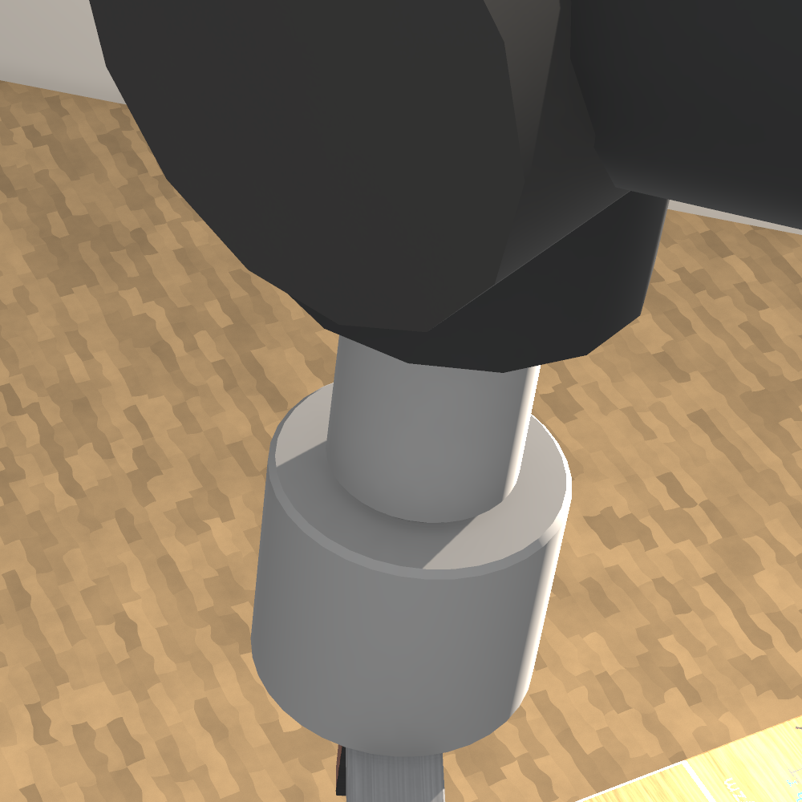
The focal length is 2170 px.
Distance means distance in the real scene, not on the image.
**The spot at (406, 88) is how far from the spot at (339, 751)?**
27 cm

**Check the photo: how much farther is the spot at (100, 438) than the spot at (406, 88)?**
213 cm

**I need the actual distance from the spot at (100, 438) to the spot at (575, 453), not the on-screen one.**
54 cm

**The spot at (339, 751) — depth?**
57 cm

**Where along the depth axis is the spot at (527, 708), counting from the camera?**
216 cm

